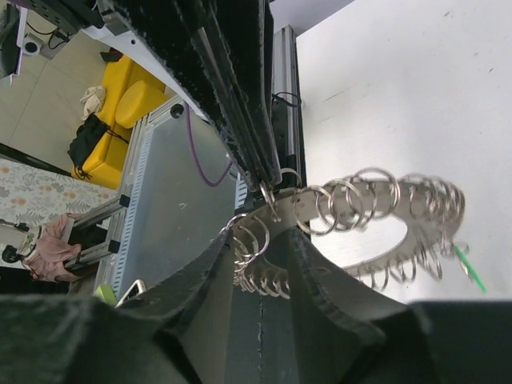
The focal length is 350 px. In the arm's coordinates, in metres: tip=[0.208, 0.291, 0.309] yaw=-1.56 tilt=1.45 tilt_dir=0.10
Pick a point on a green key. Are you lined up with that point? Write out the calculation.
Green key: pixel (469, 269)
Going straight down, the gripper lands at: (440, 328)
Offset right in the picture ≈ 0.043 m
Offset up in the picture ≈ 0.053 m
Picture right, in the arm's axes = (cos(yaw), sin(yaw)) = (cos(-1.56), sin(-1.56)) = (0.011, -1.000)
Picture up, in the arm's axes = (-sin(yaw), cos(yaw)) = (1.000, 0.011)
Move = offset right * picture right + offset up * picture up = 0.043 * (0.011, -1.000) + 0.053 * (1.000, 0.011) = (0.053, -0.042) m
New position = tip + move = (0.208, 0.291) + (0.053, -0.042) = (0.261, 0.249) m
Length of the move = sqrt(0.053^2 + (-0.042)^2) = 0.068 m
Lined up (within 0.02 m)? 0.068 >= 0.02, so no
